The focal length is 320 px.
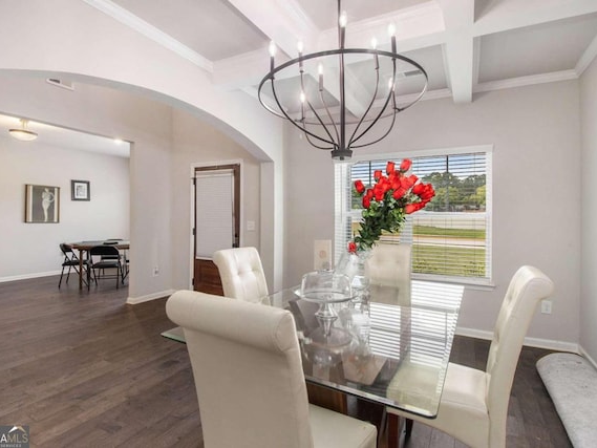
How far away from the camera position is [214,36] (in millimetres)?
2536

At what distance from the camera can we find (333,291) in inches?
79.1

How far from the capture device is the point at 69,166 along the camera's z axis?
23.3 ft

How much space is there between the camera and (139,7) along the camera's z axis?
87.9 inches

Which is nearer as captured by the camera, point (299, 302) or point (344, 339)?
point (344, 339)

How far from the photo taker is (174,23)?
238 centimetres

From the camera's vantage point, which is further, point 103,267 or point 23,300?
point 103,267

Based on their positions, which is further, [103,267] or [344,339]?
[103,267]

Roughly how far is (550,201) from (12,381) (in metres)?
4.85

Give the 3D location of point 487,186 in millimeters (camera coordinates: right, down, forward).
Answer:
(1956, -391, 3333)

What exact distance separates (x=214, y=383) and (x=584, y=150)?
11.6 feet

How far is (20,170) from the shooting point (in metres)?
6.33

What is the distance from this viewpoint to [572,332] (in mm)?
3035

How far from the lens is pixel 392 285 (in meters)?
2.72

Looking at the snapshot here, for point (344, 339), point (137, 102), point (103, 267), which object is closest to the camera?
point (344, 339)

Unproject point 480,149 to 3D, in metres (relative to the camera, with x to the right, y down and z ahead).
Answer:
(1.87, -0.77, 3.32)

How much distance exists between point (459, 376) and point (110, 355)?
114 inches

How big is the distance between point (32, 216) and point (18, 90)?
433 centimetres

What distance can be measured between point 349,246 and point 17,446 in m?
2.22

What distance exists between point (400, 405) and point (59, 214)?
808 cm

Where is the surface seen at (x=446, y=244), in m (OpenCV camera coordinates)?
(1.63, 0.23, 3.55)

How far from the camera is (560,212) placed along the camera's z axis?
3039mm

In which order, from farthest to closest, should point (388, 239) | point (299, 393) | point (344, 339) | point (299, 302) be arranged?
point (388, 239)
point (299, 302)
point (344, 339)
point (299, 393)
